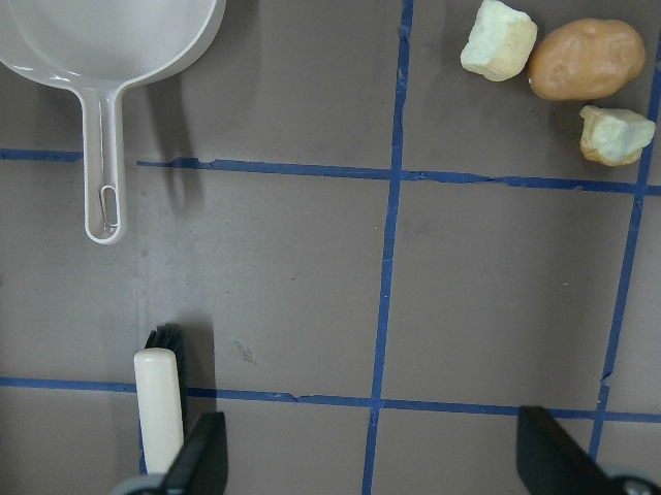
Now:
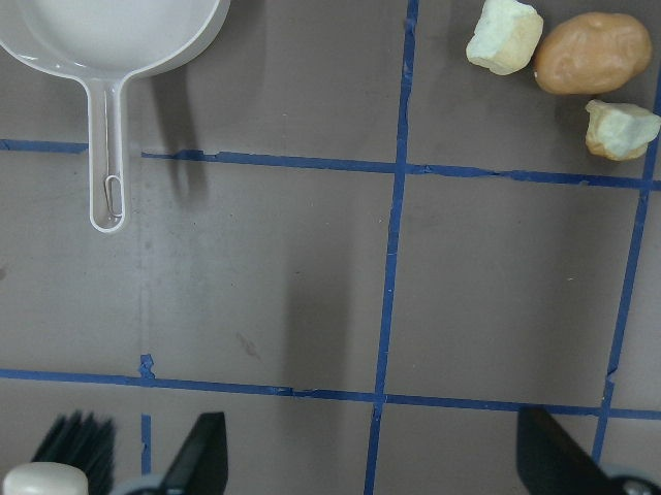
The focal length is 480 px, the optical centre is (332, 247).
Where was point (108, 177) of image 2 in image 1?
[104, 187]
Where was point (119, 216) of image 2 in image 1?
[114, 225]
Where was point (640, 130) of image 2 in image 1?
[635, 135]
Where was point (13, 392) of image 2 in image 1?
[12, 400]
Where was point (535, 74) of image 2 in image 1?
[529, 81]
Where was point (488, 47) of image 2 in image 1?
[482, 54]
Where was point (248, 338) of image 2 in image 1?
[245, 345]
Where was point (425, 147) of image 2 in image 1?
[420, 154]
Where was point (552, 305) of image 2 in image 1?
[547, 310]
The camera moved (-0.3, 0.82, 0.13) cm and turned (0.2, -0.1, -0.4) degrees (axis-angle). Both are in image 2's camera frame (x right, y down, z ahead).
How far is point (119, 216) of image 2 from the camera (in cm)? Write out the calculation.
Same point in image 1: (114, 225)
Lens distortion: small
With the camera's turn undone = (114, 225) rotated by (-0.2, 0.1, 0.4) degrees = (115, 225)
Disparity in y = 225 - 216 = 9 px, too small to triangulate
Depth by eye ≈ 38.8 cm
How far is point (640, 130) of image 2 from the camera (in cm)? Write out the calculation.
Same point in image 1: (635, 135)
Lens distortion: small
With the camera's turn undone = (635, 135) rotated by (-0.2, 0.1, 0.4) degrees = (637, 139)
Disparity in y = 139 - 130 = 9 px, too small to triangulate
Depth by eye ≈ 41.0 cm
